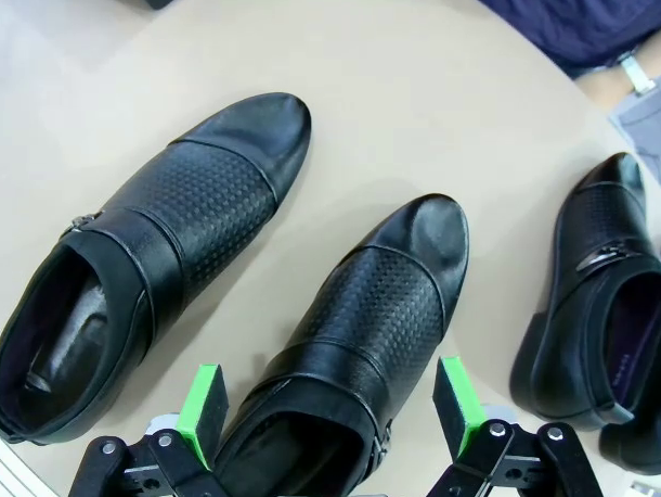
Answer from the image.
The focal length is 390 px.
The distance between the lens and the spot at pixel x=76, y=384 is 18.1cm.
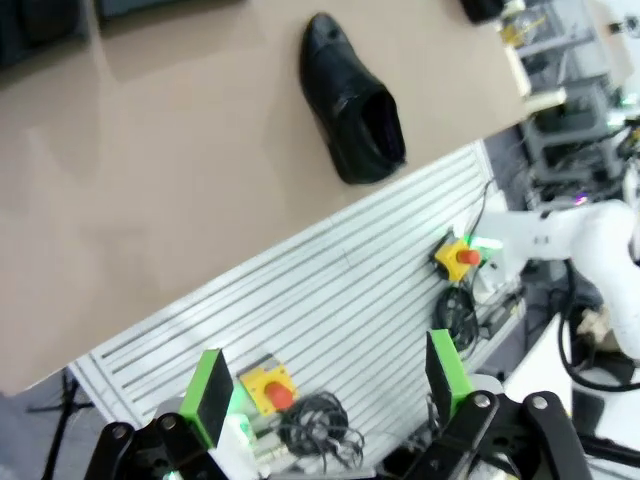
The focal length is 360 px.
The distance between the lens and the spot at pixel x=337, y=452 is 66.0cm.
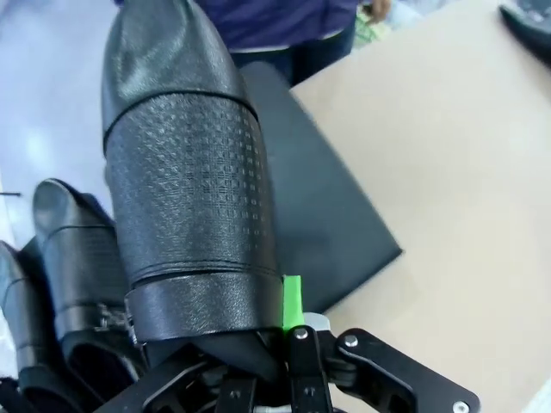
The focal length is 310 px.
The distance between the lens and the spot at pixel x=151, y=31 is 10.9cm.
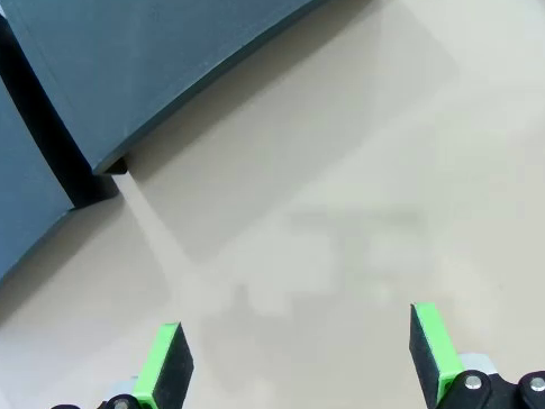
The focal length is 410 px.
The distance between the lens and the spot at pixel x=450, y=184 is 23.2cm.
